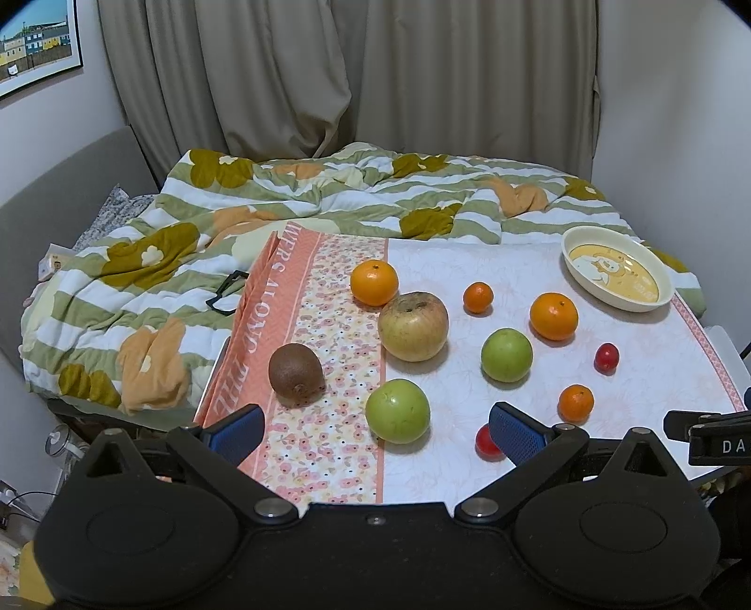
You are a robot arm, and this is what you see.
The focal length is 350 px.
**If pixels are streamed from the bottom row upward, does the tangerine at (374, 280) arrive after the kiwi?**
yes

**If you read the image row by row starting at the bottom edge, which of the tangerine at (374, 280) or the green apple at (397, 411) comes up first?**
the green apple

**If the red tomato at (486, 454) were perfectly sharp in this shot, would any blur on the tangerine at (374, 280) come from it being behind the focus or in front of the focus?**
behind the focus

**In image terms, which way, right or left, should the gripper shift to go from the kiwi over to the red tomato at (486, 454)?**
right

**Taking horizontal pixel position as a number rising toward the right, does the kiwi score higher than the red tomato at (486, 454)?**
no

